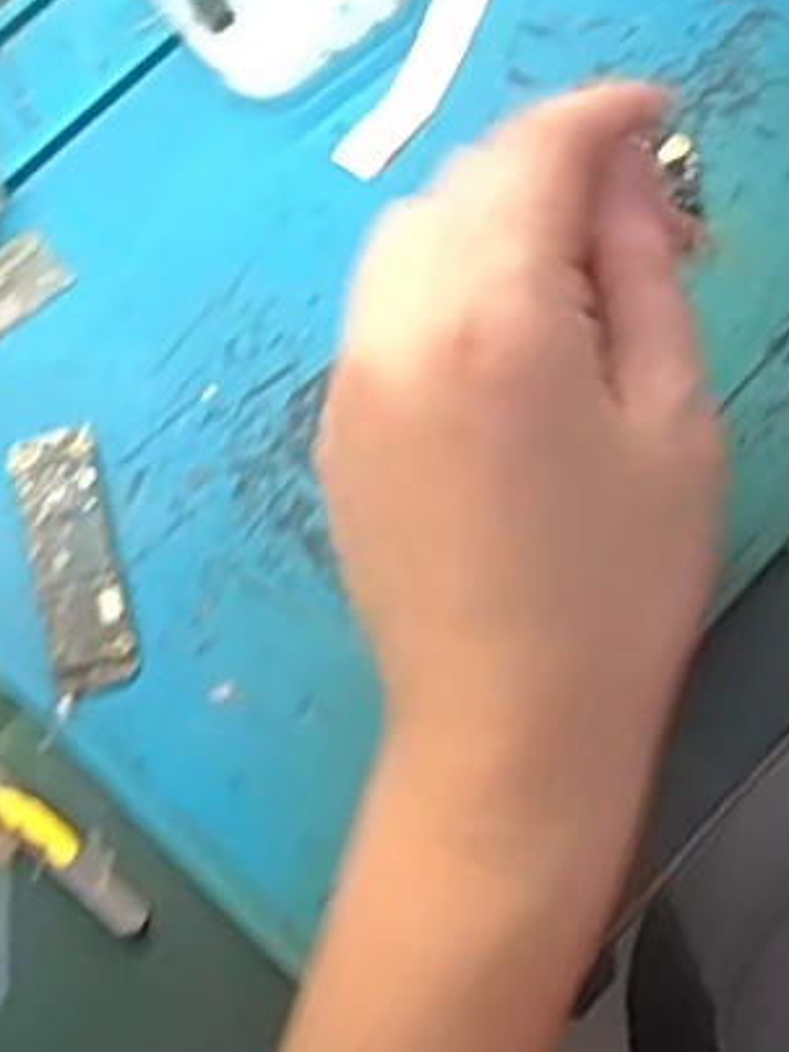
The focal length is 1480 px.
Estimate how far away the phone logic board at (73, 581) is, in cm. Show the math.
Edges: (46, 432), (102, 694)
True size ≈ 6.3 cm
Size in pixels = √((102 − 46)² + (694 − 432)²) = 268 px
Depth = focal length × true size / size in pixels = 1480 × 6.3 / 268 = 34.8 cm
